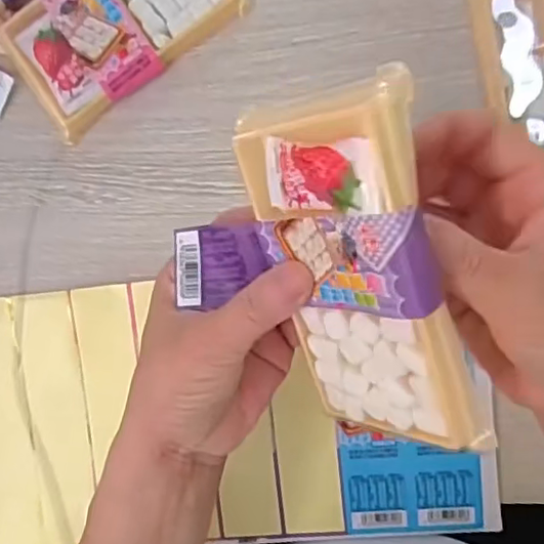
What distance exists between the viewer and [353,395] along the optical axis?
0.823 feet

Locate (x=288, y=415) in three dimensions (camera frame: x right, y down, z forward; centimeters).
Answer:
(1.0, 8.9, 37.7)

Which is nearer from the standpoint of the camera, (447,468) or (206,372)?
(206,372)

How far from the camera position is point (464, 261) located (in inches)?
8.51

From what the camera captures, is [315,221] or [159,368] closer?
[315,221]

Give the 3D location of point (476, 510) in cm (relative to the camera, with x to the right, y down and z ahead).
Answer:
(12.4, 14.5, 36.9)

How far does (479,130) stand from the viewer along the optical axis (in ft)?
0.80

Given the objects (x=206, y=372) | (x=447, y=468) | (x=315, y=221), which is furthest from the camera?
(x=447, y=468)

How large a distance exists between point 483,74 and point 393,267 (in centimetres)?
21.5

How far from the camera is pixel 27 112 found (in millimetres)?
397

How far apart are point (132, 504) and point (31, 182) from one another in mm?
228

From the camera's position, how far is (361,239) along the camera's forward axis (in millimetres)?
206

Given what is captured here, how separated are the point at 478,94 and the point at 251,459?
25.3 cm

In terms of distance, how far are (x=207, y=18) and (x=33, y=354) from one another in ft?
0.76

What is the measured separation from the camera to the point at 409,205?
195 millimetres

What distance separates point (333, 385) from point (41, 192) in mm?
244

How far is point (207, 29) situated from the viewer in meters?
0.38

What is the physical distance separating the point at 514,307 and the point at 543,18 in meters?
0.22

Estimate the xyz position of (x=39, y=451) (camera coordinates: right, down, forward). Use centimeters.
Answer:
(-15.5, 12.0, 39.5)

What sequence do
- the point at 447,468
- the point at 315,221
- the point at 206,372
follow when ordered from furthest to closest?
the point at 447,468
the point at 206,372
the point at 315,221

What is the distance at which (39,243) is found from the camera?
397 millimetres

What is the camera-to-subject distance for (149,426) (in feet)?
0.86
